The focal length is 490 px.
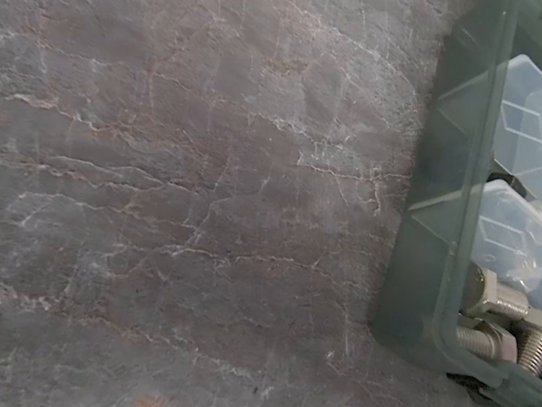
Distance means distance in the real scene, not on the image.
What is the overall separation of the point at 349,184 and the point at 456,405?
0.115 m

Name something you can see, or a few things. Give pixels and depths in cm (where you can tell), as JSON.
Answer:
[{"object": "organiser case", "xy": [425, 298]}, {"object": "screws", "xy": [536, 352], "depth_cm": 25.0}]

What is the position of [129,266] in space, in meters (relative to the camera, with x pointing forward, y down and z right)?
(0.174, 0.021, -0.051)

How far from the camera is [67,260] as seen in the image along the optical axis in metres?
0.164

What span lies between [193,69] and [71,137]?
58 mm

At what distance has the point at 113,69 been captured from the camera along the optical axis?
0.185m

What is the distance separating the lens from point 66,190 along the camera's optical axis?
168 millimetres

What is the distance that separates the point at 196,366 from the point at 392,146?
0.144 meters

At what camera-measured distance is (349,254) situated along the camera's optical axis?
226 mm

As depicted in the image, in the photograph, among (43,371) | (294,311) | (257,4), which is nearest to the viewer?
(43,371)

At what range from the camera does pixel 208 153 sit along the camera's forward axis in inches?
7.83

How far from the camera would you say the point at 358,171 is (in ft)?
0.780

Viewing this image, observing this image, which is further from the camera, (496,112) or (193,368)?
(496,112)

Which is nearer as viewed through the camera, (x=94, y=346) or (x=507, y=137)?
(x=94, y=346)

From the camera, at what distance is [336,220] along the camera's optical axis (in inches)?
8.89

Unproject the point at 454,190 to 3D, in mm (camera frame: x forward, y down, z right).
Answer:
(213, -6, 80)

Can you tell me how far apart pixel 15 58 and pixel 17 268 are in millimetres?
69

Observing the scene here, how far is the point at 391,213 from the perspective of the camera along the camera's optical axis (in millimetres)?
244
